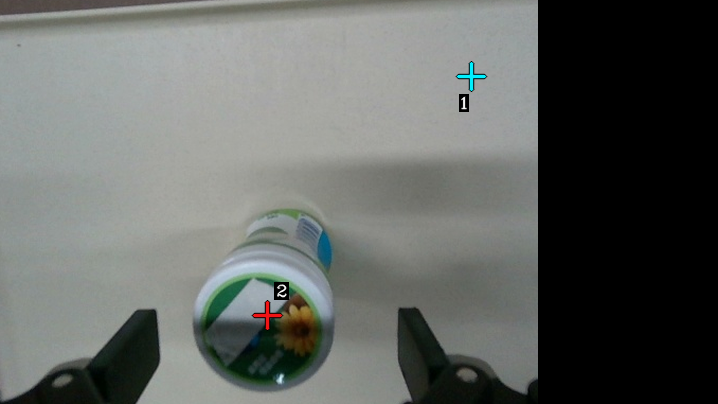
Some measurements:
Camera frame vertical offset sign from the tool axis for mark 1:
up
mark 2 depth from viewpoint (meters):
0.15
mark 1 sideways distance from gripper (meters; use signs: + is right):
0.10
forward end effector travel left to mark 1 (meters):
0.07
